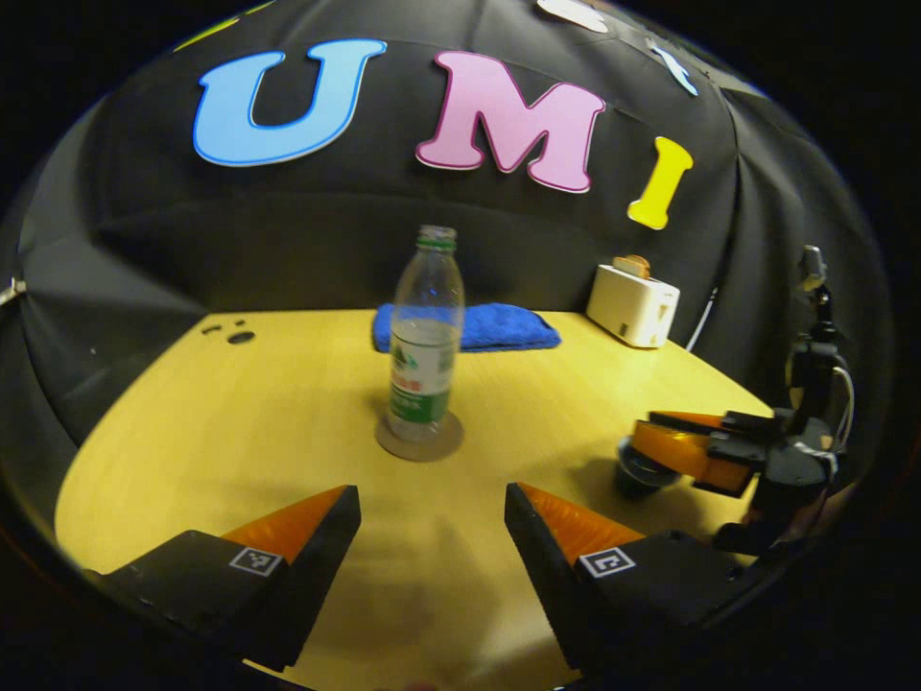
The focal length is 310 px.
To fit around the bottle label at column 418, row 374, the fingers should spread 5 centimeters.
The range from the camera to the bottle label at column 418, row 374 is 26 centimeters.
